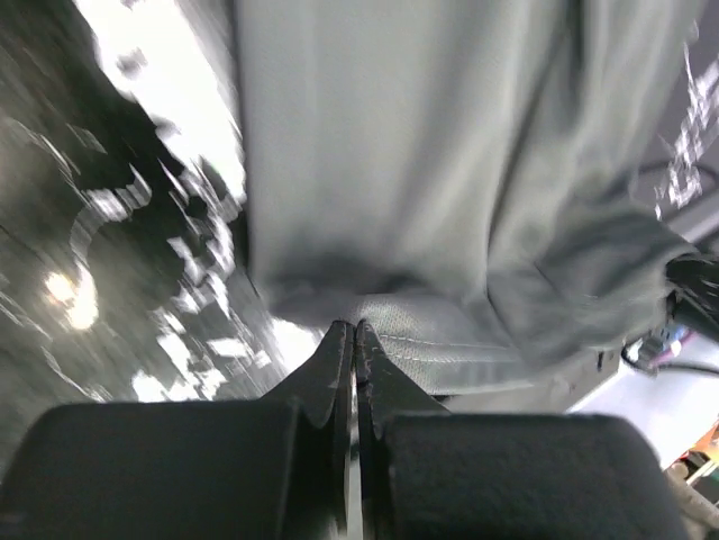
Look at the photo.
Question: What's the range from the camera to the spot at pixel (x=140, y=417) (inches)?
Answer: 1.3 in

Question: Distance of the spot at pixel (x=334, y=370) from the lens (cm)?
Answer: 9.4 cm

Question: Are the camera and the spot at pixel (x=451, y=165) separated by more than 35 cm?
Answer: no

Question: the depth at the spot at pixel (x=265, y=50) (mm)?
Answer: 127 mm

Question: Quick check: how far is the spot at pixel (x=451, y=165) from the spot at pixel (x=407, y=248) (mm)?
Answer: 39 mm

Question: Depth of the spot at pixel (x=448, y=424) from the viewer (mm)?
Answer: 40 mm

